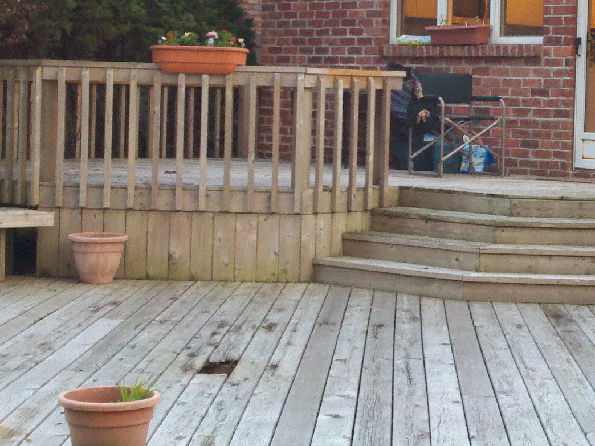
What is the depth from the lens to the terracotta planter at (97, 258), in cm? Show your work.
Opposite edges: (67, 238), (127, 238)
True size across the line of sight: about 33.6 cm
Apparent size = 127 - 67 = 60 px
Focal length: about 1290 px
Depth = focal length * true size / apparent size = 1290 * 33.6 / 60 = 722.4 cm
